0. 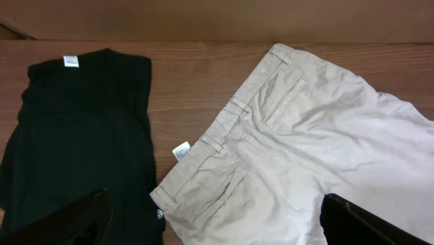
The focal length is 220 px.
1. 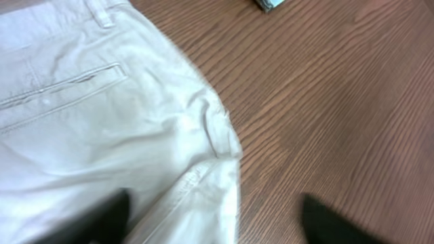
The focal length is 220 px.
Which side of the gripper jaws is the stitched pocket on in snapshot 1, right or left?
Left
